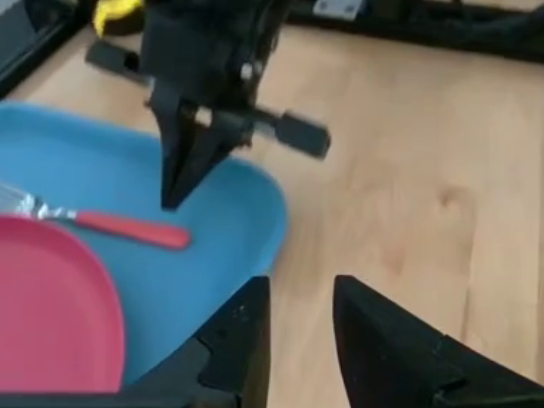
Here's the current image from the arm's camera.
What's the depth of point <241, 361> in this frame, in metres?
Roughly 0.066 m
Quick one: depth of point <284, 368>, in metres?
Roughly 0.301 m
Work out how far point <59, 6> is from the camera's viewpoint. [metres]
Roughly 0.568 m
